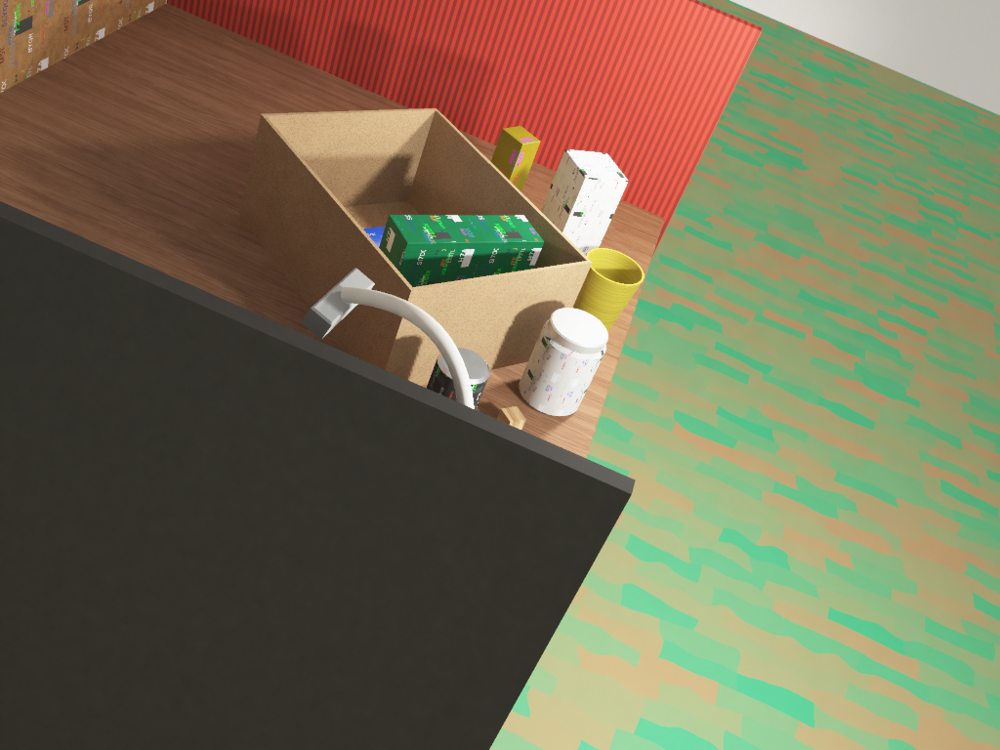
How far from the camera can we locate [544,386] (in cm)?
147.4

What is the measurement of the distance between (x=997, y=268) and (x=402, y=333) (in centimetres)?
335.4

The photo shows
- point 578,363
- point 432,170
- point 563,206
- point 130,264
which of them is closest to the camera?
point 130,264

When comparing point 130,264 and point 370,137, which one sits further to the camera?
point 370,137

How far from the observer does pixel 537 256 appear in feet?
5.020

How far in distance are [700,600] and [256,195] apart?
1.259 metres

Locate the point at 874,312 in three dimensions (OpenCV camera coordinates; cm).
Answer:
(117.9, -19.5, 350.1)

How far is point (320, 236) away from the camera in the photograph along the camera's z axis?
1.465 meters

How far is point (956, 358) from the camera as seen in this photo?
344.1cm

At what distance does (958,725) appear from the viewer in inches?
88.43

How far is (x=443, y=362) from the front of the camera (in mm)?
1318

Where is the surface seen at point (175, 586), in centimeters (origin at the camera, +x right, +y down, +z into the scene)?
(-34.4, 22.4, 118.0)

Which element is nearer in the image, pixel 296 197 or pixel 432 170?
pixel 296 197

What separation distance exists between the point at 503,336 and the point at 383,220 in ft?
1.174

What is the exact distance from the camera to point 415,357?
142.0cm

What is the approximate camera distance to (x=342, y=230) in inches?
55.94

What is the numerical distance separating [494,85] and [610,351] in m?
0.615

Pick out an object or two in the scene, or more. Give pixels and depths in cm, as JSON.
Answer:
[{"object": "cube", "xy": [512, 417], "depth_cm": 143.7}]
